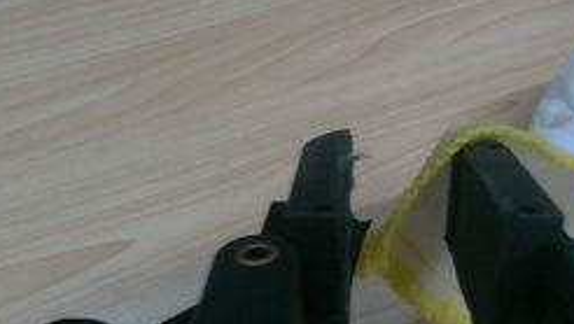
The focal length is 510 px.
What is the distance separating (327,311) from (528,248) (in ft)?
0.10

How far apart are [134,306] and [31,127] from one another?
10.1 centimetres

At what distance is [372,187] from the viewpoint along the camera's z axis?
203 millimetres

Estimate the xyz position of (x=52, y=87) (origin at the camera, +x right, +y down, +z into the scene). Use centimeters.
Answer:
(-10.6, -3.4, 24.7)

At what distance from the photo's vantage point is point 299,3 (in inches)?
10.85

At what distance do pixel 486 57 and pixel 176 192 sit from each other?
162mm

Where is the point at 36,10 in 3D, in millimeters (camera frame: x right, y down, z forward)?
(-129, -79, 282)

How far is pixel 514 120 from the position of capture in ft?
0.72

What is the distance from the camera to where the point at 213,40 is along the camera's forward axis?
0.855 feet

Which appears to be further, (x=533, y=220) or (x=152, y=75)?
(x=152, y=75)

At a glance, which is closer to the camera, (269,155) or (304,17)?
(269,155)

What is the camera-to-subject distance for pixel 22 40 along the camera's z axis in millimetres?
268

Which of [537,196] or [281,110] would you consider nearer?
[537,196]

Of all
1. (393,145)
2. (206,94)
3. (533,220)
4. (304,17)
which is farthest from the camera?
(304,17)

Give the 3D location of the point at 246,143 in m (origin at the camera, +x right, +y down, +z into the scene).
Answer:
(-0.017, -0.008, 0.221)

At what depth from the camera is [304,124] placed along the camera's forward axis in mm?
225

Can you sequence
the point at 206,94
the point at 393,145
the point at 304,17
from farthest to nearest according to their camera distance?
1. the point at 304,17
2. the point at 206,94
3. the point at 393,145

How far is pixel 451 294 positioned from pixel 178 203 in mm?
113

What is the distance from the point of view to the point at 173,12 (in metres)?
0.28

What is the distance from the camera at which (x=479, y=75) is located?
237 mm

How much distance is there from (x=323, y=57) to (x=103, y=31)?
0.368 feet

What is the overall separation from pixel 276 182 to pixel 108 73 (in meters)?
0.10

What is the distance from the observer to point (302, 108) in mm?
231
